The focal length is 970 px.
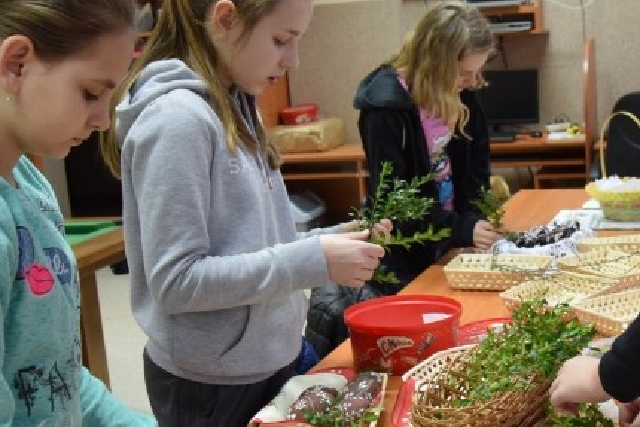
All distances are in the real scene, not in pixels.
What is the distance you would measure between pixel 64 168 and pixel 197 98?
19.3 feet

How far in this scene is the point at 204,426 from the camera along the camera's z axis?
1.82 meters

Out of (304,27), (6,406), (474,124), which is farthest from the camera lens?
(474,124)

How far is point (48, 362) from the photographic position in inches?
45.1

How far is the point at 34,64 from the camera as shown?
3.70ft

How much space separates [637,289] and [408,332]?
0.63 m

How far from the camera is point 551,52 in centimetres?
605

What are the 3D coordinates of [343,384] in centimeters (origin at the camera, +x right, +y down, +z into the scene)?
(4, 30, 169)

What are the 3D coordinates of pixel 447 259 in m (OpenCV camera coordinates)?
(0.38, 0.14, 2.82)

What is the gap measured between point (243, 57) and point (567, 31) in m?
4.59

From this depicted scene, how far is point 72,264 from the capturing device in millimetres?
1232

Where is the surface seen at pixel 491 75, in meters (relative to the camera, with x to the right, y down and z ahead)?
(1.08, -0.87, 6.02)

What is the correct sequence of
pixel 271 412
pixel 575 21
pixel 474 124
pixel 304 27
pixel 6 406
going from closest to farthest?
pixel 6 406 < pixel 271 412 < pixel 304 27 < pixel 474 124 < pixel 575 21

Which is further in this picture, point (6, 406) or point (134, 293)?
point (134, 293)

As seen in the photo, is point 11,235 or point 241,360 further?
point 241,360

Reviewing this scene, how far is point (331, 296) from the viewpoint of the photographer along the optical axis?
8.06 ft

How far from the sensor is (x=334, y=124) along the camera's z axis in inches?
253

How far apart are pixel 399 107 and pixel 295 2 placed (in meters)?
0.98

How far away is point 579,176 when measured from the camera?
5.61m

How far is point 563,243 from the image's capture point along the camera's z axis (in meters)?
2.62

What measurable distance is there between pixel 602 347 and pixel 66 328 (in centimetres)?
93

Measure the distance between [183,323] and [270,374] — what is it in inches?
7.6
